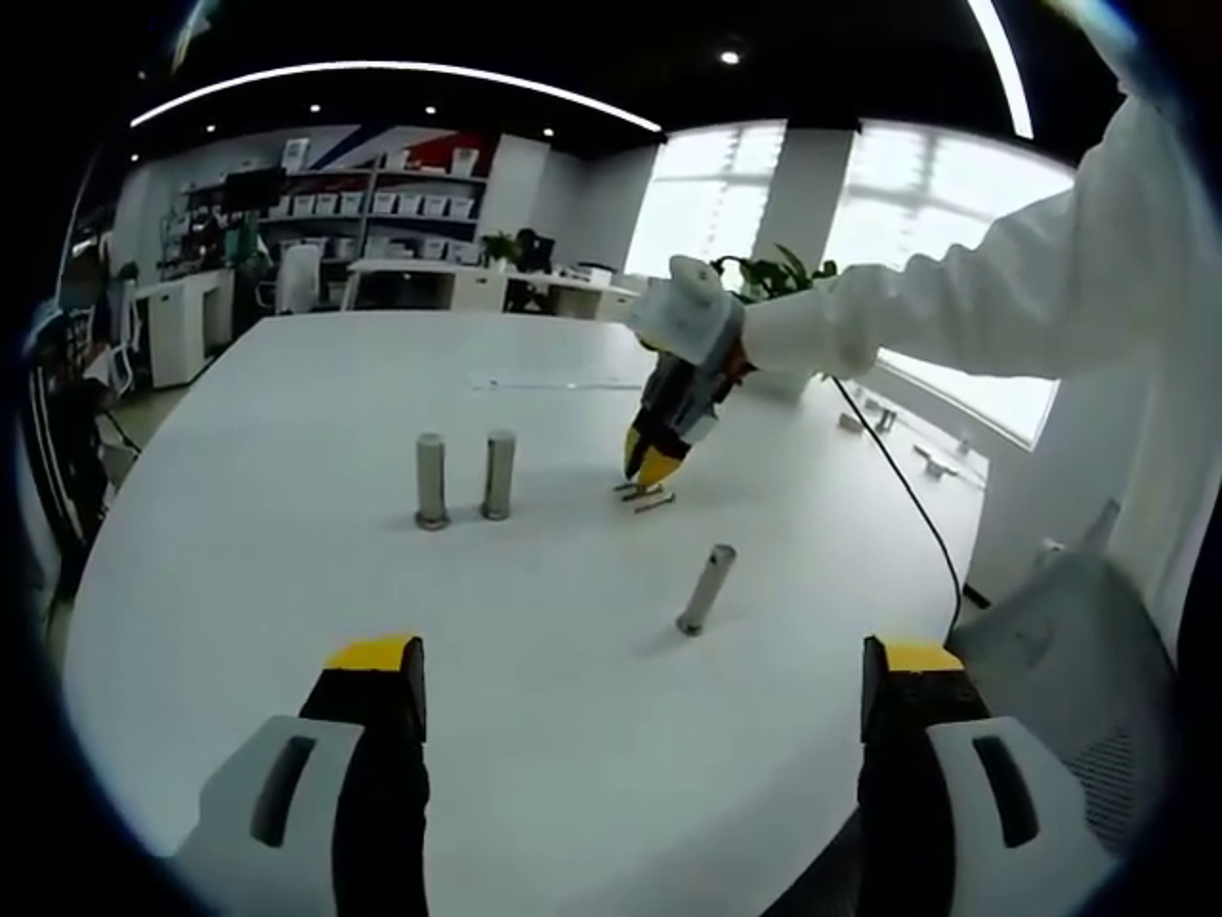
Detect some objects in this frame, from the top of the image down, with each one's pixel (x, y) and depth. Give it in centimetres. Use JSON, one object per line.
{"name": "white storage bin", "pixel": [463, 161], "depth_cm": 368.2}
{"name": "white storage bin", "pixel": [350, 203], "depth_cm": 315.3}
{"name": "white storage bin", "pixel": [407, 203], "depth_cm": 360.5}
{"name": "white storage bin", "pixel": [384, 203], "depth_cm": 342.4}
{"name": "white storage bin", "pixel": [432, 205], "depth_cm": 381.5}
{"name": "green potted plant", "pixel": [501, 249], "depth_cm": 294.8}
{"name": "white storage bin", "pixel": [434, 249], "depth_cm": 416.0}
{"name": "green potted plant", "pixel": [762, 279], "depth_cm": 86.5}
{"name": "white desk", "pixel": [466, 287], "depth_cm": 256.1}
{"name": "metal cylindrical pin", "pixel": [495, 505], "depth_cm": 28.3}
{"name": "metal cylindrical pin", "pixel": [432, 514], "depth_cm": 25.5}
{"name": "metal cylindrical pin", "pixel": [720, 560], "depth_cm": 21.2}

